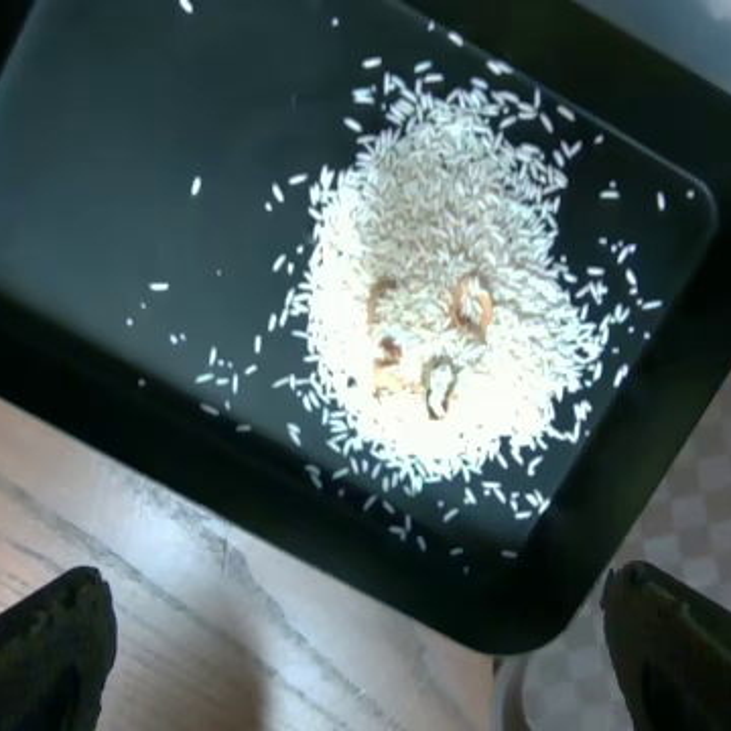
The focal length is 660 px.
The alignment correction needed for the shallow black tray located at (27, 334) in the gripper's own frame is 12.0 cm left and 2.4 cm down.
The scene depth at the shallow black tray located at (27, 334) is 24.2 cm.
